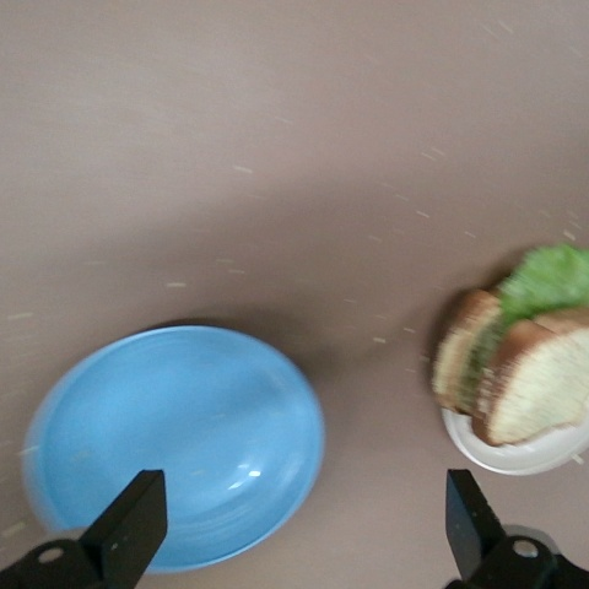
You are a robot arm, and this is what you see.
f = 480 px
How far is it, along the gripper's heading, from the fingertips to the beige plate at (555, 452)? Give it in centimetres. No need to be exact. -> 29 cm more.
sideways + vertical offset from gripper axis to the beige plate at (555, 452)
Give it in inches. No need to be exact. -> The gripper should go 9 in right and 4 in down.
